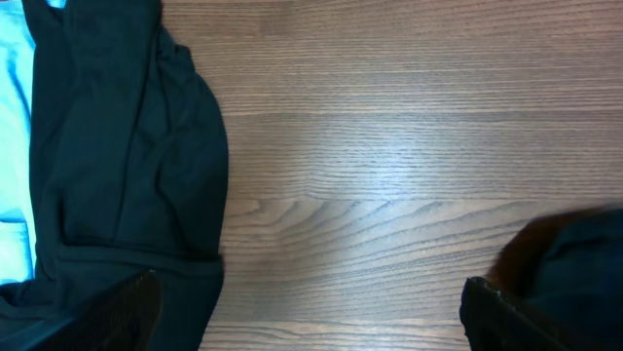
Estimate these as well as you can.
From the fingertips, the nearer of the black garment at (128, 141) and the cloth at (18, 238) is the black garment.
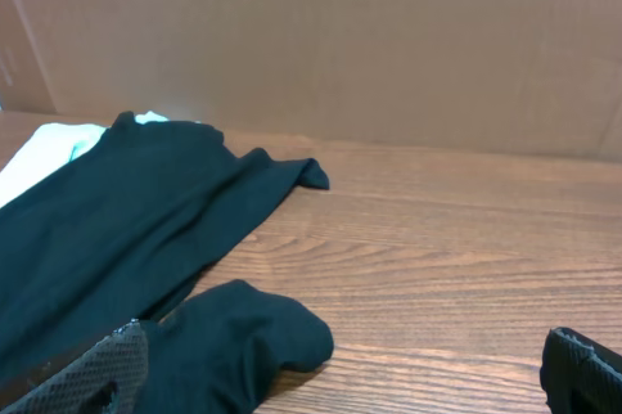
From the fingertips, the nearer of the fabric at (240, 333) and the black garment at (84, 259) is the fabric.
